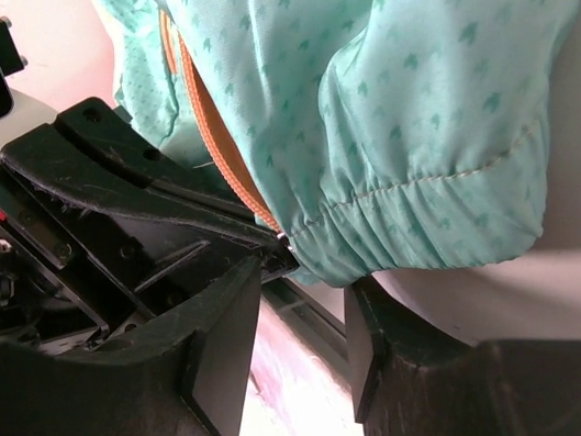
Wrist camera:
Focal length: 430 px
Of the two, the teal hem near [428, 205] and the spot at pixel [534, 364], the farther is the teal hem near [428, 205].
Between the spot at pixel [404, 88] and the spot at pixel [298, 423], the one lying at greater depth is the spot at pixel [298, 423].
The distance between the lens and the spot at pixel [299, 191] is 110 millimetres.
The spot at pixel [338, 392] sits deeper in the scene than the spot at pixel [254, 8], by 123 millimetres.
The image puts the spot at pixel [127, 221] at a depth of 186 millimetres.
